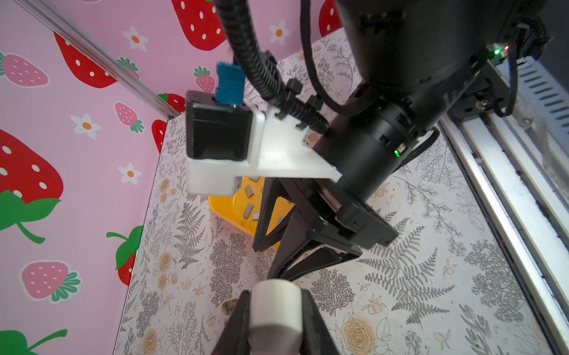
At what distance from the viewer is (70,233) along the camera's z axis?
17.67 inches

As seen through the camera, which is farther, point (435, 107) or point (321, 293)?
point (321, 293)

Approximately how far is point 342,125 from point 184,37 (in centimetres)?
62.5

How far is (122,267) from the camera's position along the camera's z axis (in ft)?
1.714

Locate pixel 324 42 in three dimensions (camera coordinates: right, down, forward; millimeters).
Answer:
(124, -342, 506)

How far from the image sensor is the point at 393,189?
1.025 ft

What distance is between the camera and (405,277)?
26.7 centimetres

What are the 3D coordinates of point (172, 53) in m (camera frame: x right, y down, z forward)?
(-0.308, -0.371, 0.591)

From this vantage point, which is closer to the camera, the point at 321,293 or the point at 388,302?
the point at 388,302

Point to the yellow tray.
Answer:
(222, 209)

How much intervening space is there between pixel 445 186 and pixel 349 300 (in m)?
0.205

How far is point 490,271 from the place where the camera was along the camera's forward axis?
235 millimetres

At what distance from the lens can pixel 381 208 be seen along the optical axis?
0.310 meters

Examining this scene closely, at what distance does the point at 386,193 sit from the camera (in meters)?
0.314

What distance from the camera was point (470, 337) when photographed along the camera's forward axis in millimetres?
223

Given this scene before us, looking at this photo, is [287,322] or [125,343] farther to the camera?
[125,343]

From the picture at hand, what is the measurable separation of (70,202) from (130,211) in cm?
13.0

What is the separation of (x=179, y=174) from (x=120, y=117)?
10.18 inches
